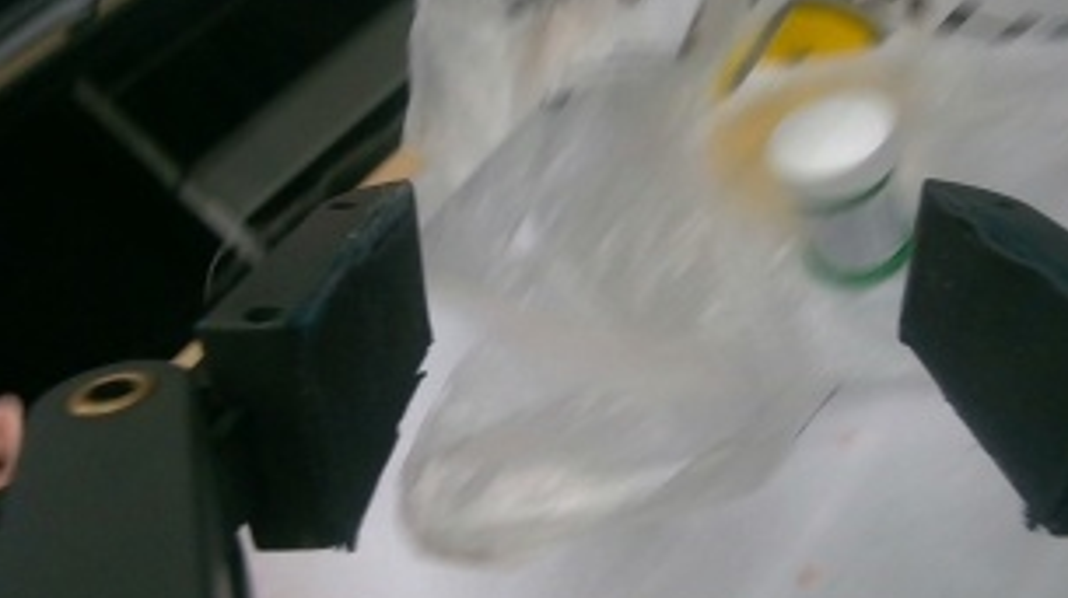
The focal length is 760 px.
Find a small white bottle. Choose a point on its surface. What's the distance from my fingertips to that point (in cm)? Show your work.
Where the fingertips would meet: at (661, 251), depth ≈ 10.8 cm
Small white bottle: at (831, 152), depth ≈ 24.3 cm
Forward = object depth − fingertip depth = 24.3 − 10.8 = 13.5 cm
Right of the fingertips ≈ 6.0 cm
Down from the fingertips ≈ -3.8 cm
Straight-line distance = √(forward² + right² + down²) = √(13.5² + 6.0² + (-3.8)²) = 15.3 cm
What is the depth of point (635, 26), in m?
0.379
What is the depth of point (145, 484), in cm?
6.1
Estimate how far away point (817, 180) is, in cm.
24.3
